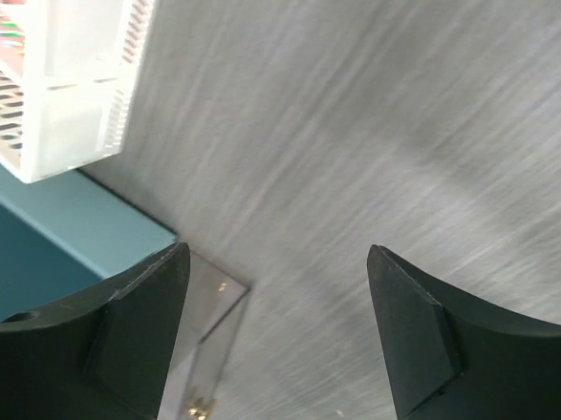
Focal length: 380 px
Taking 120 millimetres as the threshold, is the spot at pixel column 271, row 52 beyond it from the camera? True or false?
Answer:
True.
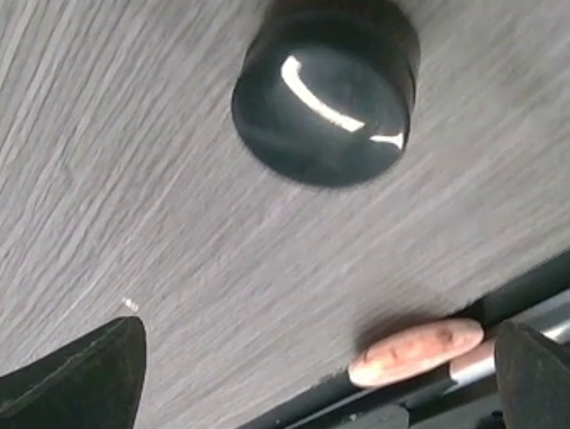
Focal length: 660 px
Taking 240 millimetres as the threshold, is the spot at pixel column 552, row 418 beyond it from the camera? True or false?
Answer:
False.
